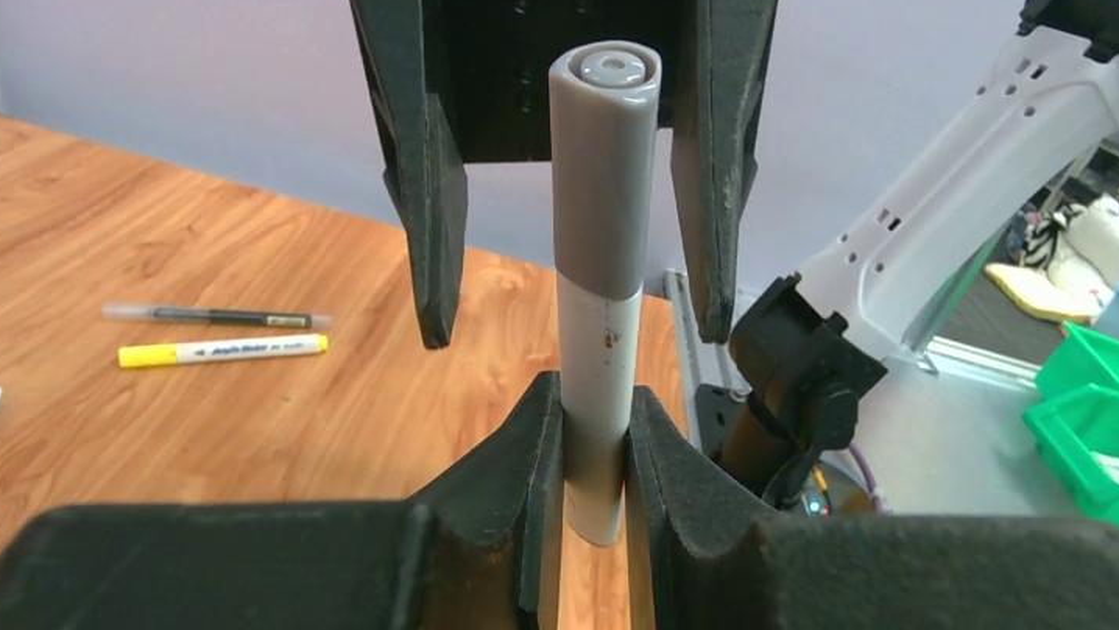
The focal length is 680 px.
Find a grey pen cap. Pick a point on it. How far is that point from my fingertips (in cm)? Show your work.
Where the fingertips would meet: pixel (596, 396), depth ≈ 14.9 cm
Grey pen cap: pixel (603, 78), depth ≈ 7.3 cm
Forward = object depth - fingertip depth = 7.3 - 14.9 = -7.6 cm
Right of the fingertips ≈ 0.1 cm
Down from the fingertips ≈ -4.4 cm
Distance = √(forward² + right² + down²) = √((-7.6)² + 0.1² + (-4.4)²) = 8.8 cm
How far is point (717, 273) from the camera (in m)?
0.128
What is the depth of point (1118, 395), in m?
0.626
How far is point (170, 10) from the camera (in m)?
0.622
